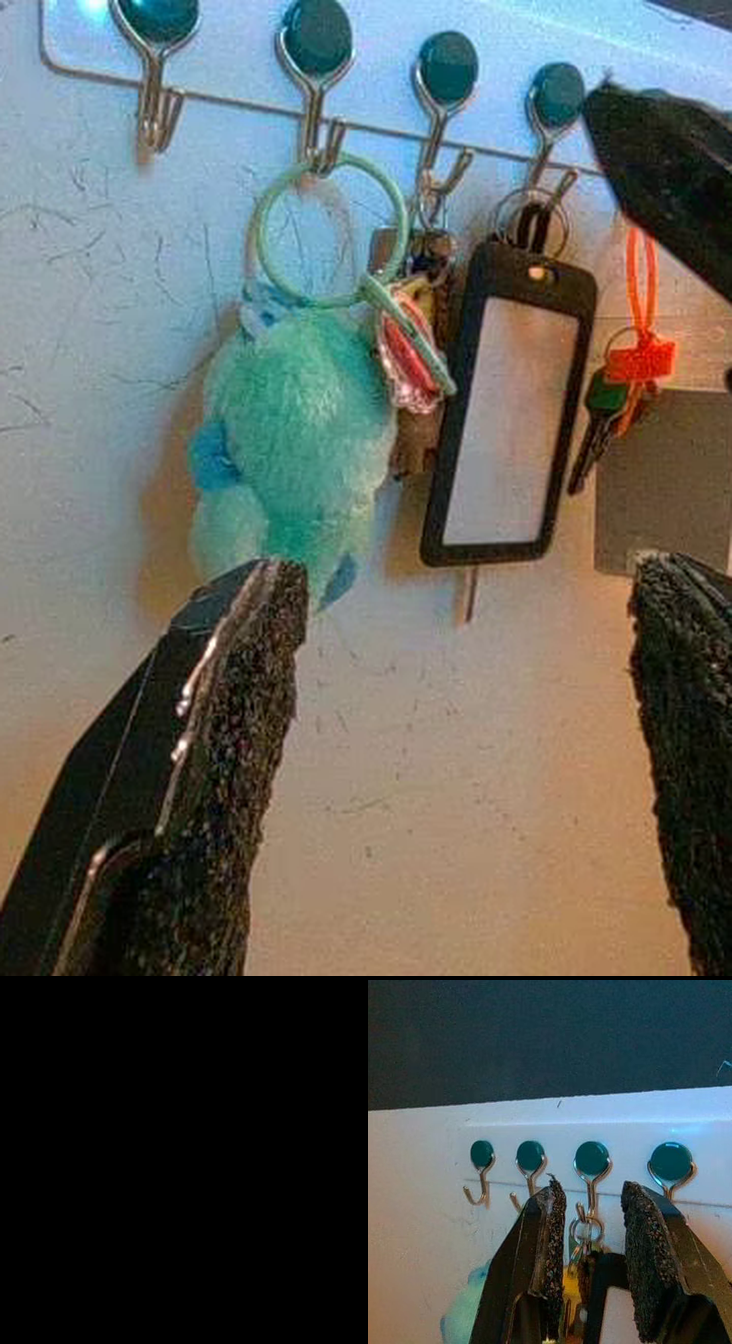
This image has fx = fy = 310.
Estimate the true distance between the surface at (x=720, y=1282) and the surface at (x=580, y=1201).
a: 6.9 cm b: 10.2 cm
b: 10.2 cm
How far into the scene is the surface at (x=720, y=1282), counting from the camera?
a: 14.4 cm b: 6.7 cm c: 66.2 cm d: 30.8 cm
b: 6.7 cm
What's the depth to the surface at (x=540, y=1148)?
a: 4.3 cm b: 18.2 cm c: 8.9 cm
b: 18.2 cm
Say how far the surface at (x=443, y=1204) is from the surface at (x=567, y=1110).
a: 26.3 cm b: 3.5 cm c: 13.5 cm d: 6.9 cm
c: 13.5 cm
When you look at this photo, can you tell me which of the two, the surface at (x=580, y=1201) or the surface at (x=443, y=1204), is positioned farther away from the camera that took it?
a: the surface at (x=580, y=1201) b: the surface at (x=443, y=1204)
b: the surface at (x=443, y=1204)
